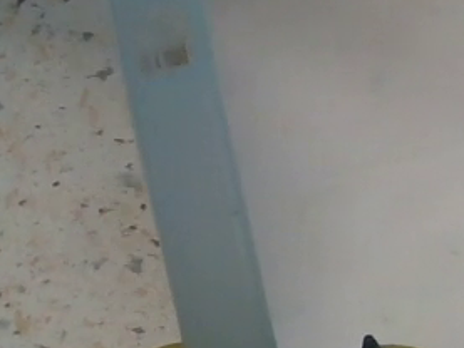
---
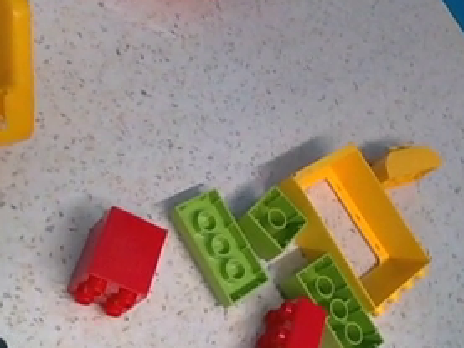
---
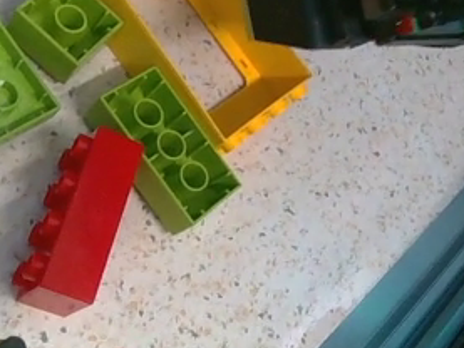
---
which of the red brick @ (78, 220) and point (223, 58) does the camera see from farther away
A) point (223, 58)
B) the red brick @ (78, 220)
A
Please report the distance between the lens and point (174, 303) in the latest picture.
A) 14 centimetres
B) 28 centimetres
B
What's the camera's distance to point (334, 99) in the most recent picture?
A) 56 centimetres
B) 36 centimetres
B
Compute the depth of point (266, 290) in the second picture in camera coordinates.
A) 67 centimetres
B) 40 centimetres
B
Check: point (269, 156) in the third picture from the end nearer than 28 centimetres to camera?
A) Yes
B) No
A
